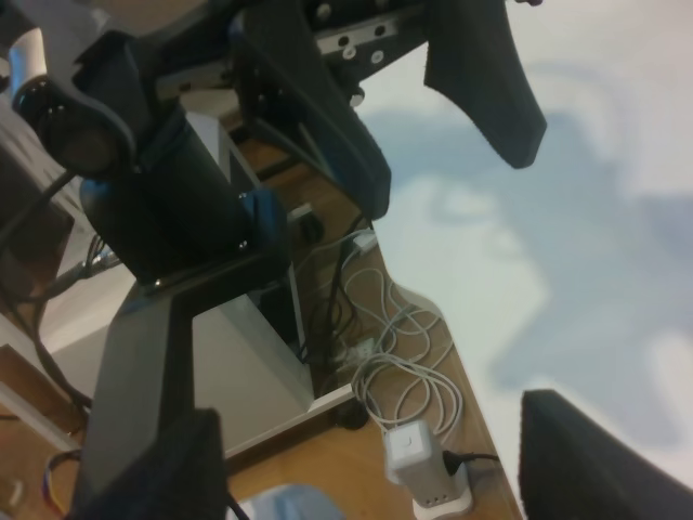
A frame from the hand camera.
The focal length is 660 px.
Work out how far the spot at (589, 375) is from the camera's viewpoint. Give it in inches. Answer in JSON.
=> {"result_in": 12.3}
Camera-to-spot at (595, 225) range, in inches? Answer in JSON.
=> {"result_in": 15.0}
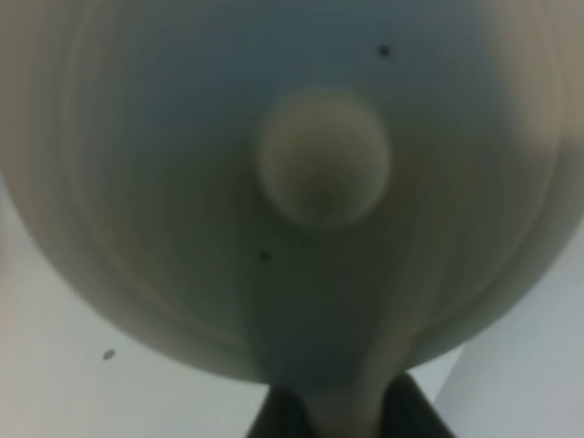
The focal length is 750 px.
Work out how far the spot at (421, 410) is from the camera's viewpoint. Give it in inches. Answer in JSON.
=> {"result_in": 4.0}
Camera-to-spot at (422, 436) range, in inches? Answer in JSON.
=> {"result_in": 3.7}
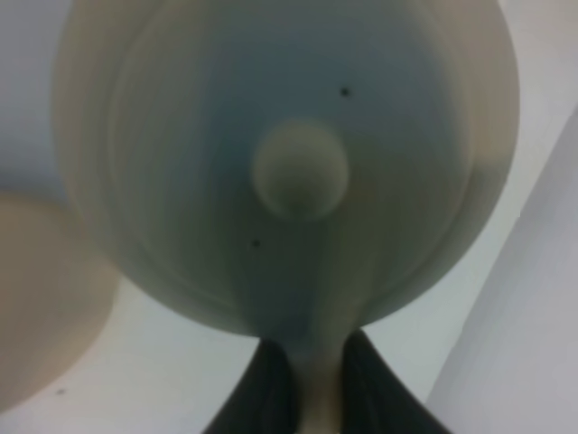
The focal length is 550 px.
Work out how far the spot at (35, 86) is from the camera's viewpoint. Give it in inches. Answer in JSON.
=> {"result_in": 6.2}
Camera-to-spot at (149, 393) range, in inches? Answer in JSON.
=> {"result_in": 10.2}
